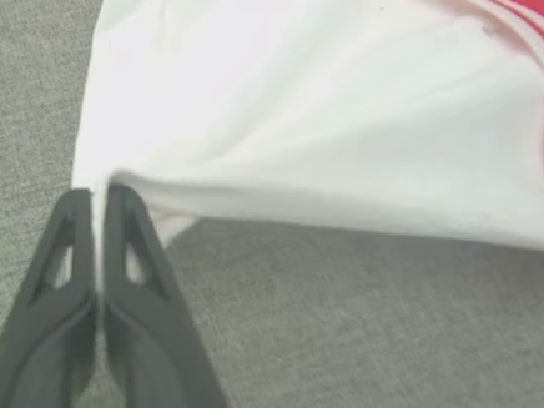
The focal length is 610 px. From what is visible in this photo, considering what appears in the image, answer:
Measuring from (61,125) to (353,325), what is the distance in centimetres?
9.6

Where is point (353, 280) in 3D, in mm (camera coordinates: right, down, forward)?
(20, 19, 165)

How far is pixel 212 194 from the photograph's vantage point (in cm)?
13.0

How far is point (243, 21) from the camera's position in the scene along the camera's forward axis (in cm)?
16.4

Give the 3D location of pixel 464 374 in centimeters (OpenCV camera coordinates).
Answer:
(4.4, 4.0, 16.1)

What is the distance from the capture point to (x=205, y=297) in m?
0.154

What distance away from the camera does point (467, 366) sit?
16.2 cm

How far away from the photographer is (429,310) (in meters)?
0.166

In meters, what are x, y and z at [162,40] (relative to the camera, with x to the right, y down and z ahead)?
(-0.028, -0.044, 0.160)

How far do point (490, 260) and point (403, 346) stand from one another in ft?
0.116

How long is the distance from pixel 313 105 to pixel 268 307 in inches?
1.99

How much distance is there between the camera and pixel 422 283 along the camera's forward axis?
0.169 m

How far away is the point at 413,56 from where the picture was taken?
0.164 m

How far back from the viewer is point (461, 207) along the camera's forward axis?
0.486 feet

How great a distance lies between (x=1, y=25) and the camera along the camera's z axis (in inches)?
7.42
